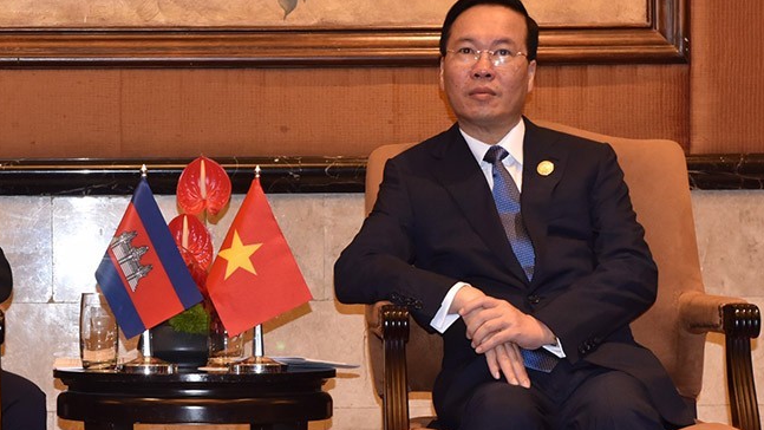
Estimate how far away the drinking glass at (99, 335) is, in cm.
353.9
